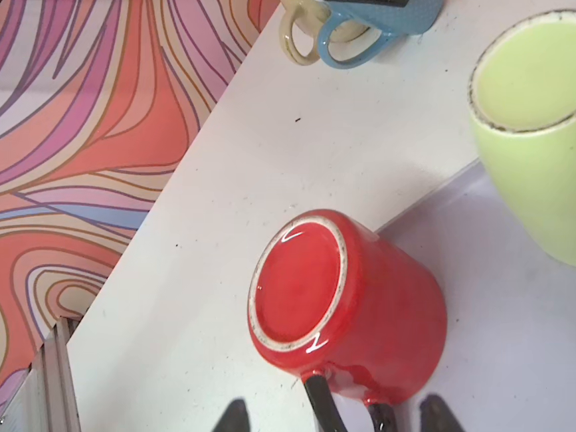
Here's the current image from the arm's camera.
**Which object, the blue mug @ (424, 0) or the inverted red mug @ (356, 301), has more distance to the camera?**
The blue mug sits farther back.

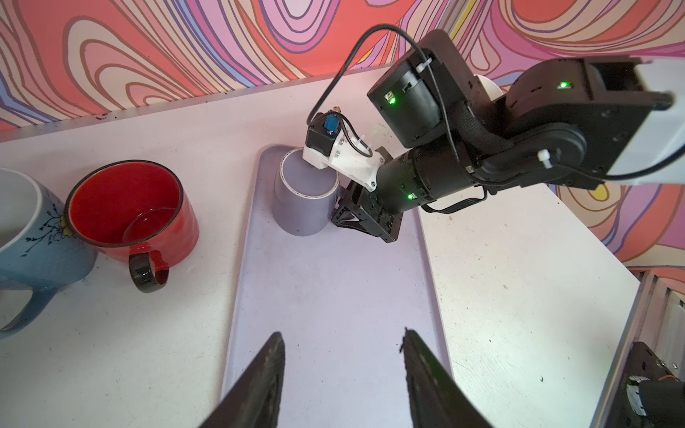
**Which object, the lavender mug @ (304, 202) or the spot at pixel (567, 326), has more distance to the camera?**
The spot at pixel (567, 326) sits farther back.

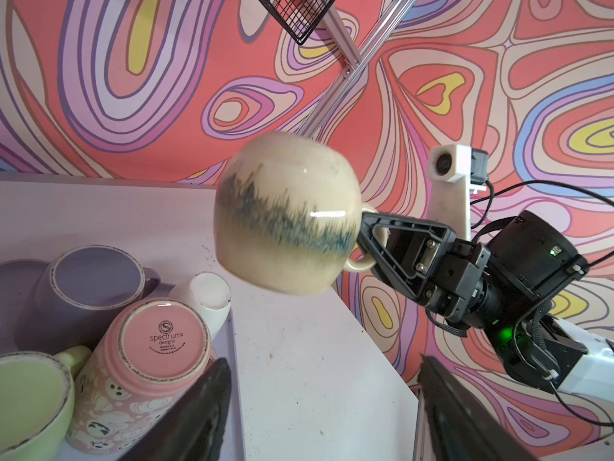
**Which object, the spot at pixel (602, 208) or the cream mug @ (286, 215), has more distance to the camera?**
The spot at pixel (602, 208) sits farther back.

